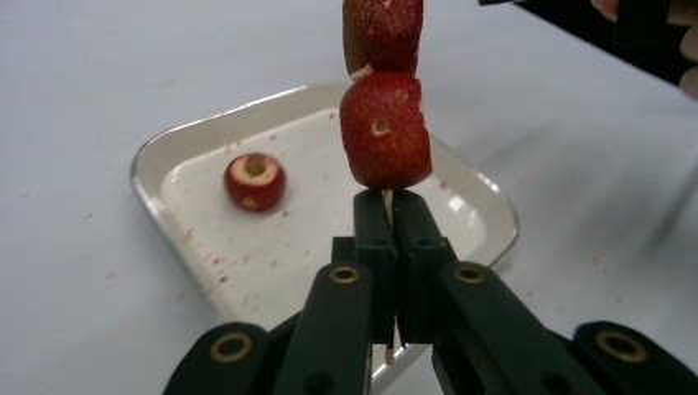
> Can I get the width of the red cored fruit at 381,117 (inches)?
0.8
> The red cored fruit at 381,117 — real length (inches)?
1.1
